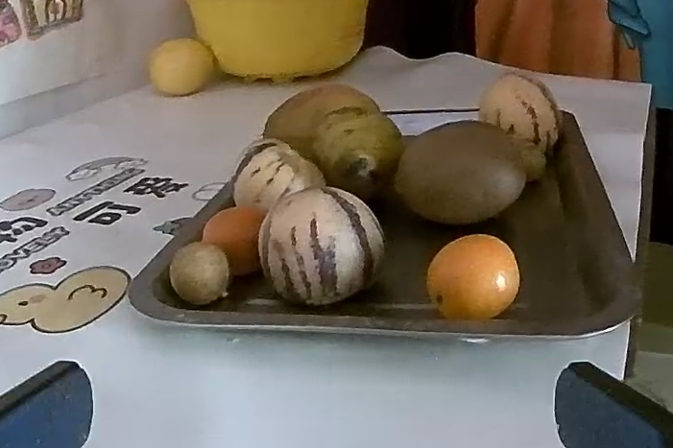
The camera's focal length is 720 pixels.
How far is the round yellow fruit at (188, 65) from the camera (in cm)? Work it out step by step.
Real span: about 6.8 cm
Opposite edges: (147, 75), (214, 59)
Span in the image = sqrt((214 - 147)^2 + (75 - 59)^2) = 69 px
Distance from the camera = focal length * real span / span in the image = 720 * 6.8 / 69 = 71.0 cm
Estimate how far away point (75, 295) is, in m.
0.318
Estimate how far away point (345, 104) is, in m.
0.442
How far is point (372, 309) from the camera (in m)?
0.295
